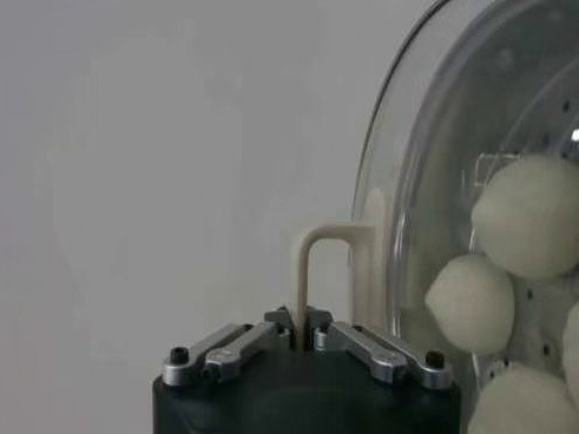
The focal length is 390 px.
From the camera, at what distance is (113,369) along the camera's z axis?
0.519 m

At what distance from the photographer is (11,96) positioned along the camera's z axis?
0.542 meters

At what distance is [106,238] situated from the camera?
1.744 ft

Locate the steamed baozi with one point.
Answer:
(533, 215)

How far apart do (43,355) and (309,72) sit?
1.775 feet

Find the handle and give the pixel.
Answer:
(302, 267)

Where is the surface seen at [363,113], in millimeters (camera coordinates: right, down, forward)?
(102, -142, 542)

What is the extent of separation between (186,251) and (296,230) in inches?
5.99

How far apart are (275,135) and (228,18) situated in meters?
0.184

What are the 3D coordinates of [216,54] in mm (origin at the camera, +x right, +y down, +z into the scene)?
(-104, -229, 550)

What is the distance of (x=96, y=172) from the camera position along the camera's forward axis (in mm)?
537

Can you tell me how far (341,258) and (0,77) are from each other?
54.6 centimetres

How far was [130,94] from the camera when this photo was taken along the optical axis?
54.4 cm

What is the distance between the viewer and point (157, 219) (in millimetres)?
532

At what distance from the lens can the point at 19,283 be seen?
0.529 meters

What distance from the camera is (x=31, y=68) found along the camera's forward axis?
21.44 inches
